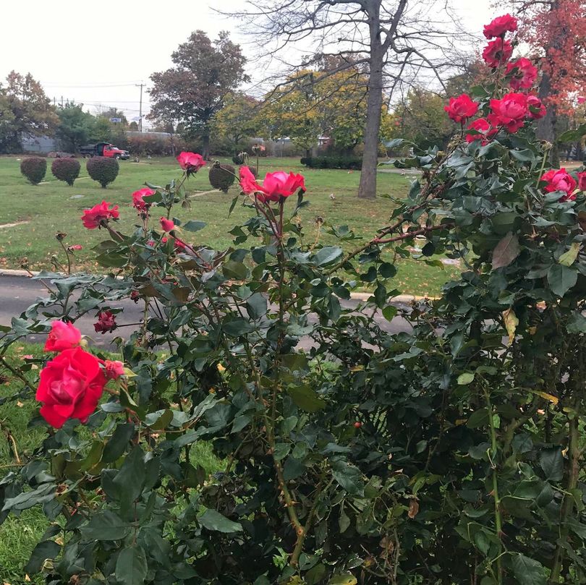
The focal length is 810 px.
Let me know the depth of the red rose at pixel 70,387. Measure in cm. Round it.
~103 cm.
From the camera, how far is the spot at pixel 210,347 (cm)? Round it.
~109 cm.
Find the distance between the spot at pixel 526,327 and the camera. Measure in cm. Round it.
~111 cm.
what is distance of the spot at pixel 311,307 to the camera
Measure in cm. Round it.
~114 cm.
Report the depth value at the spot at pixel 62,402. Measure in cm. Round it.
~103 cm.
